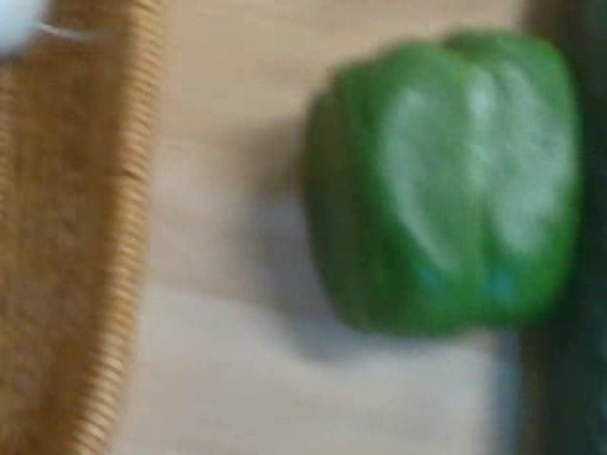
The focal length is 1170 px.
camera to pixel (374, 70) distance pls
[inches] Leave out the unit.
Answer: 12.5
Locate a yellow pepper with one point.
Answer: No yellow pepper visible.
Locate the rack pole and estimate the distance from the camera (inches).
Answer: No rack pole in this image.
How far away from the viewer does pixel (422, 4) sit in inches? Leave out the unit.
Answer: 15.2
distance from camera to the green pepper at (447, 181) in inches? Leave out the unit.
Answer: 12.2
